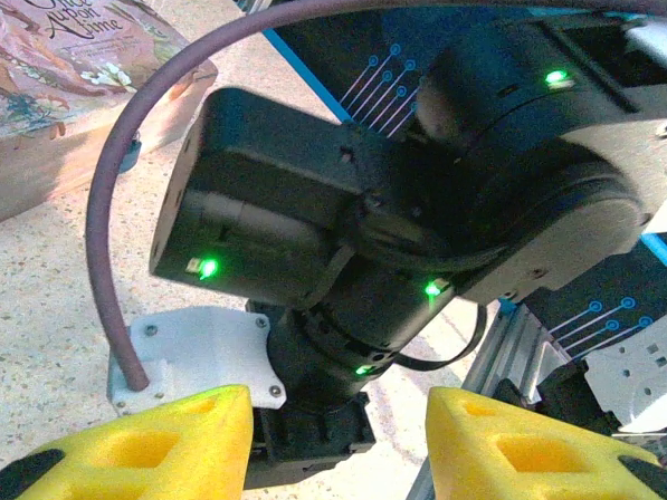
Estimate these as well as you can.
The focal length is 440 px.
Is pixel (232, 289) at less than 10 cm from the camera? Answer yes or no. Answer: no
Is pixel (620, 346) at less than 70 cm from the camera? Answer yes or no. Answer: yes
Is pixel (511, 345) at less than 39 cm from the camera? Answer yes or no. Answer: no
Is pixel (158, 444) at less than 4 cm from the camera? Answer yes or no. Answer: no
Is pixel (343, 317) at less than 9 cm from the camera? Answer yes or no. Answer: no
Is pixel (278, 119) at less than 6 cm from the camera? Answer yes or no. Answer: no
